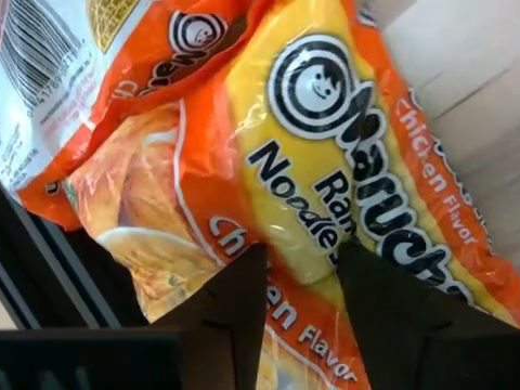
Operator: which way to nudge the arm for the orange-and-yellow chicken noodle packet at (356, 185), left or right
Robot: right
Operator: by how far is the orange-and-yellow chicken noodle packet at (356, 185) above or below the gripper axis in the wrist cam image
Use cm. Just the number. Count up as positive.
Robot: +2.8
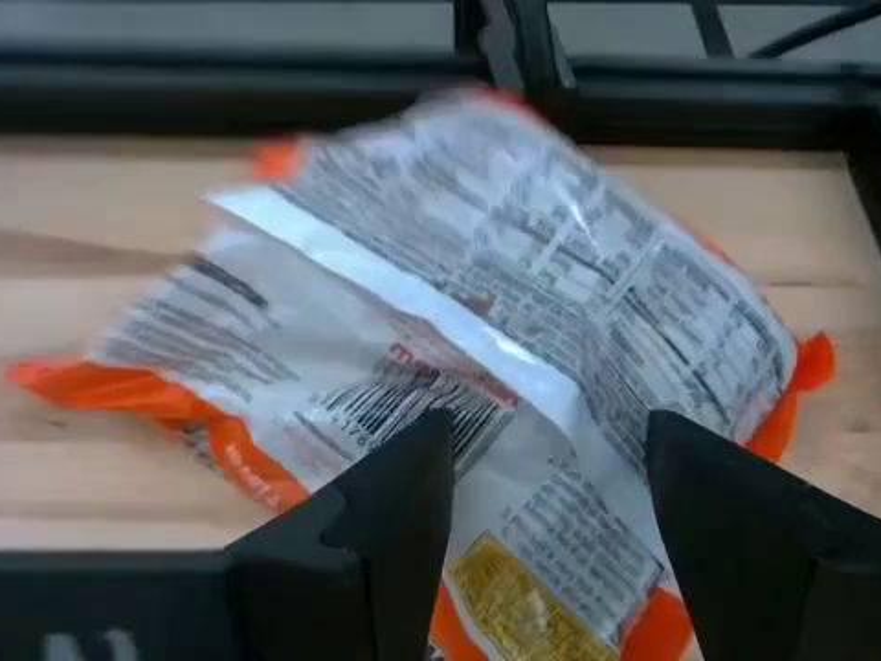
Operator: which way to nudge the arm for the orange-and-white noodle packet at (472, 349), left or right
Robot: left
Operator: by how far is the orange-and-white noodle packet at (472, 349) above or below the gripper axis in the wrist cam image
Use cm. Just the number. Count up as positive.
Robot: +1.3
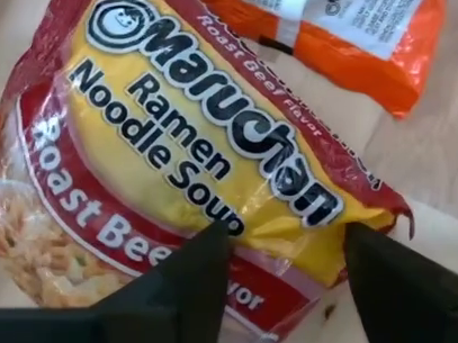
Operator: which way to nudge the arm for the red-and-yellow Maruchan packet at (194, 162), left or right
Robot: left
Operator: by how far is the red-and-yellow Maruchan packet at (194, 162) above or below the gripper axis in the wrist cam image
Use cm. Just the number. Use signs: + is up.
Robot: +2.7
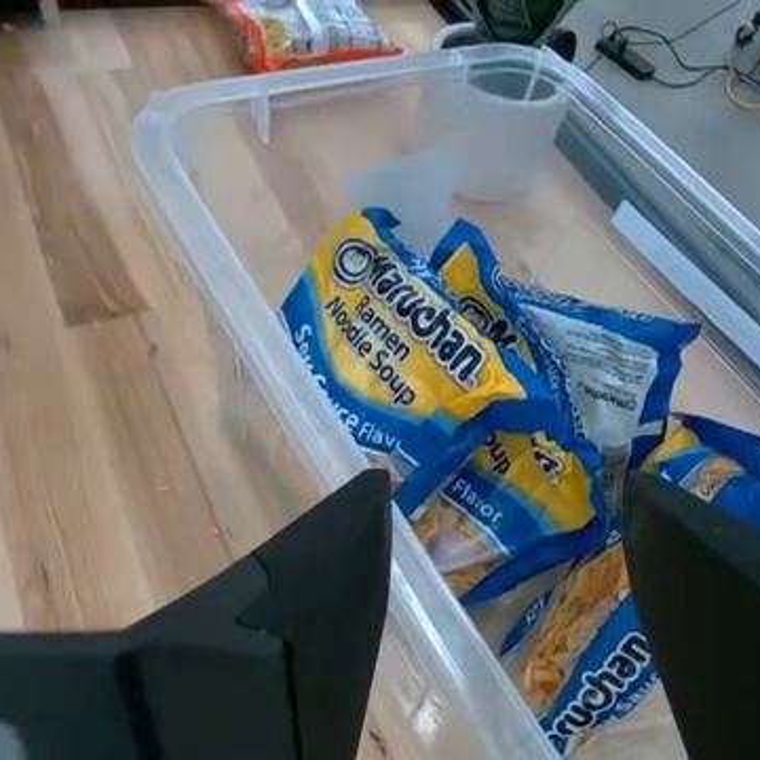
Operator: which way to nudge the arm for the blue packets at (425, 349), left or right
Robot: left
